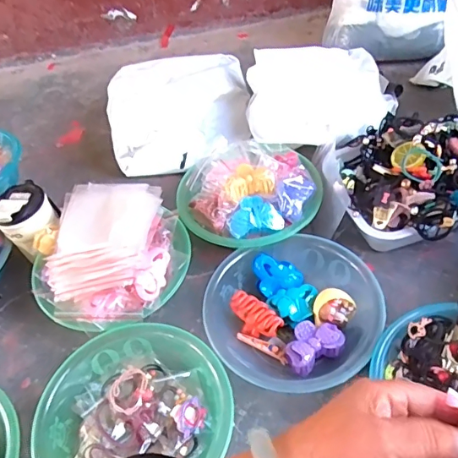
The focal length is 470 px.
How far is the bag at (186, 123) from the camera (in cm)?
98.2
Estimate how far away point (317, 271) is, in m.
0.633
